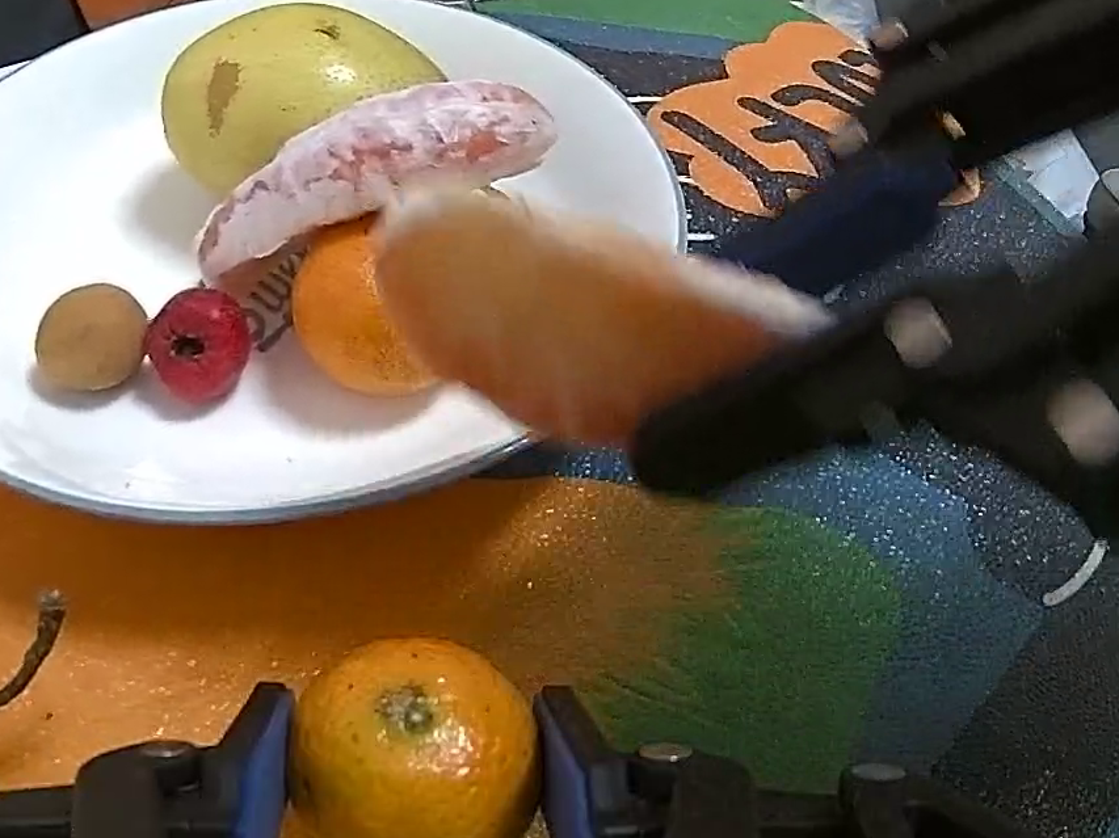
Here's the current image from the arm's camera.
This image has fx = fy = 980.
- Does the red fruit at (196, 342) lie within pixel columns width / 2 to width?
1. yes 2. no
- 2. no
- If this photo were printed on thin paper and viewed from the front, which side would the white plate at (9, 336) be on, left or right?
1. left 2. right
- 1. left
